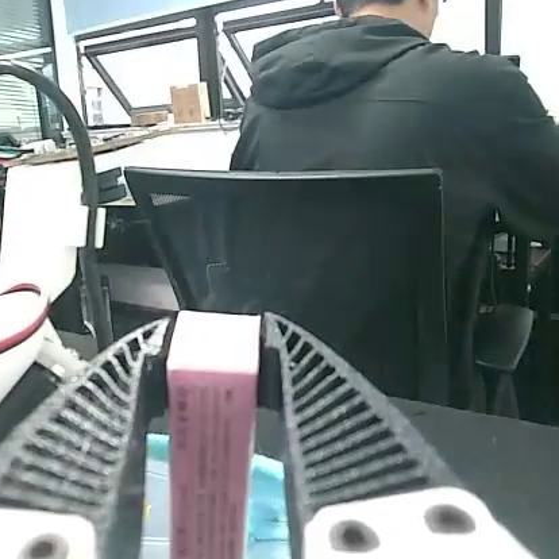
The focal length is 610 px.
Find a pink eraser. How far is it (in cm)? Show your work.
Position in the image: (212, 439)
Edges: (171, 435), (253, 437)
Size in the image = sqrt((253 - 171)^2 + (437 - 435)^2) = 82 px
Real size ≈ 1.7 cm
Depth = focal length * real size / size in the image = 610 * 1.7 / 82 = 12.6 cm
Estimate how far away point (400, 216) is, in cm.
71.6
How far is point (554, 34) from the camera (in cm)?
174.0
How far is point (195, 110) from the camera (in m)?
2.60
